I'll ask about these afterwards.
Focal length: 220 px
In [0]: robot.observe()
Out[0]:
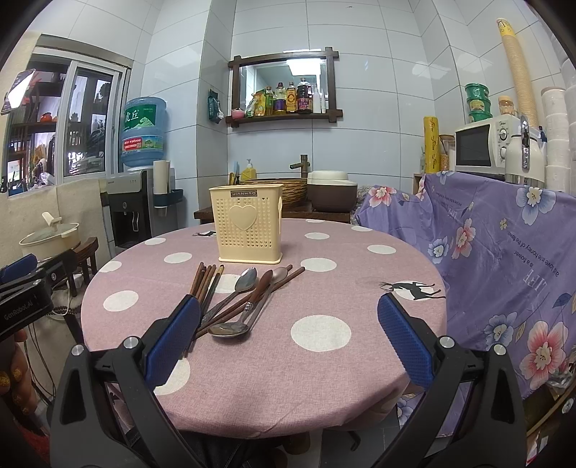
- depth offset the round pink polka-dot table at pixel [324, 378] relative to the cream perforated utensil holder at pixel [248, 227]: -0.26 metres.
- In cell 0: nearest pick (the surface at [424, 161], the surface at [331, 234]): The surface at [331, 234].
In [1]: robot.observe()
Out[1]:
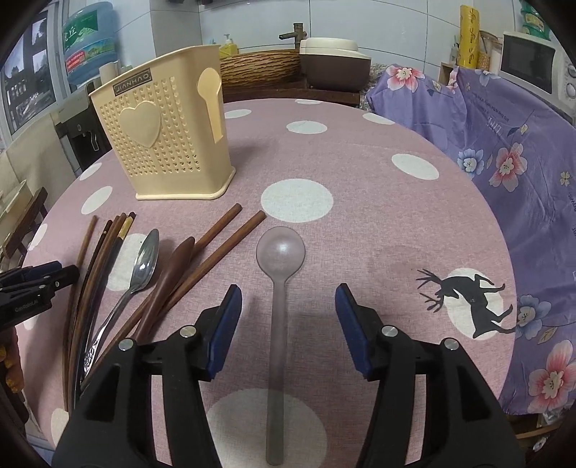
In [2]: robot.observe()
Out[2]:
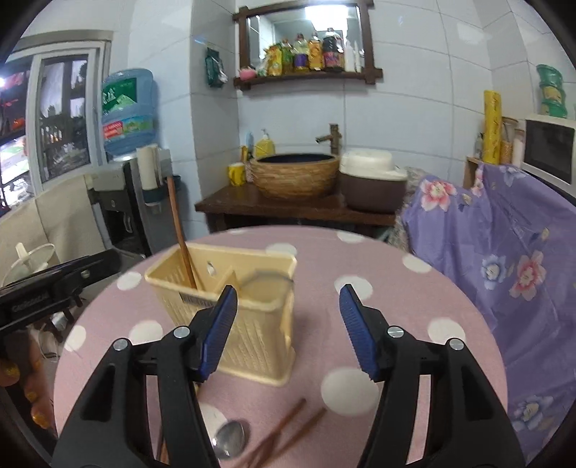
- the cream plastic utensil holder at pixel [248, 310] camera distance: 0.16 metres.
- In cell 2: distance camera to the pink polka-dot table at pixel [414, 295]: 0.35 metres.
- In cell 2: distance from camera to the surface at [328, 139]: 0.96 metres.
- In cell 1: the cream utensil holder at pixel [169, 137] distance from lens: 0.17 metres.
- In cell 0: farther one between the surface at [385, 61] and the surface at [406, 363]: The surface at [385, 61].
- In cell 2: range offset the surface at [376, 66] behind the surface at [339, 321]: 0.48 metres.
